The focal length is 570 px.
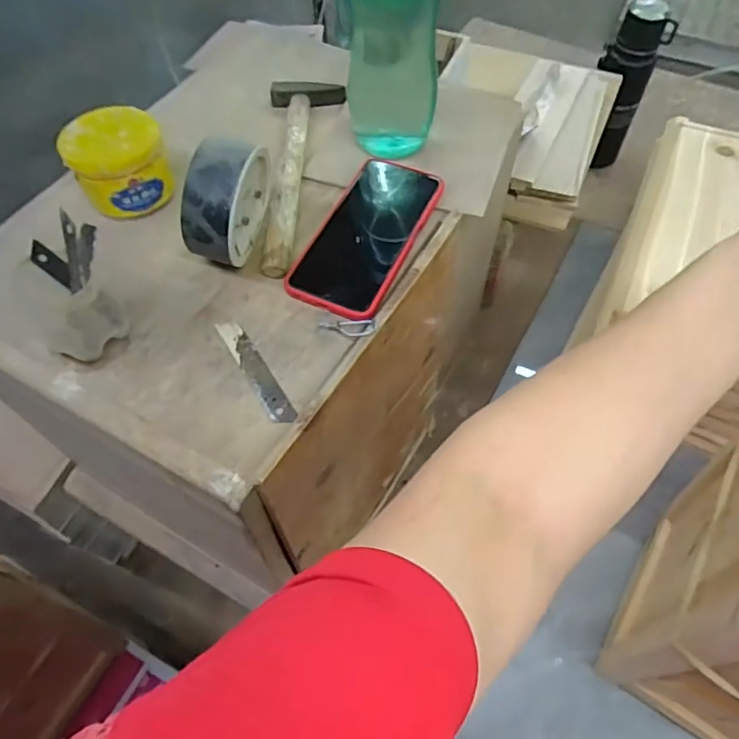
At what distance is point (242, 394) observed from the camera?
0.411m

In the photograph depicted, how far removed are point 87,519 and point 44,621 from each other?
279 mm

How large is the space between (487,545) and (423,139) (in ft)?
1.388

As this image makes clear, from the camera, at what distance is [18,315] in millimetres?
423

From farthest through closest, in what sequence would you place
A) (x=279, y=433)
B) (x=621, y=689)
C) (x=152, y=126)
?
(x=621, y=689), (x=152, y=126), (x=279, y=433)

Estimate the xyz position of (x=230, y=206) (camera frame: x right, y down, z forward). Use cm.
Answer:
(-10.0, -11.6, 40.8)

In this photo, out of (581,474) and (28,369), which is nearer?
(581,474)

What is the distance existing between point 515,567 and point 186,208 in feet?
1.066

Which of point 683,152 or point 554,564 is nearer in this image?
point 554,564

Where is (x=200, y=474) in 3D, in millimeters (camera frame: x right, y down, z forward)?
(-113, 70, 380)

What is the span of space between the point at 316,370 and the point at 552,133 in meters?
0.527

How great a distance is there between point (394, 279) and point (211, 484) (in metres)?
0.207

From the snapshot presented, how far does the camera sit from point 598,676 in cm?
61.2

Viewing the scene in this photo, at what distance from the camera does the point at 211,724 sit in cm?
16.1

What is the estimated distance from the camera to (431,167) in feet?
1.765

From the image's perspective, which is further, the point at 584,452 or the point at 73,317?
the point at 73,317

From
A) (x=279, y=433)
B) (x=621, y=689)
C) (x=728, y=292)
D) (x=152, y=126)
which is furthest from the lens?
(x=621, y=689)

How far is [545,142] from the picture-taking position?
2.417ft

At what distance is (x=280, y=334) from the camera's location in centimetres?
43.7

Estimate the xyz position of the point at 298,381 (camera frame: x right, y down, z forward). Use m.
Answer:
(-0.052, 0.009, 0.419)

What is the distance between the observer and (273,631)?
191 mm

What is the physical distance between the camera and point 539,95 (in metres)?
0.783

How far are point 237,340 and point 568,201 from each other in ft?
1.619
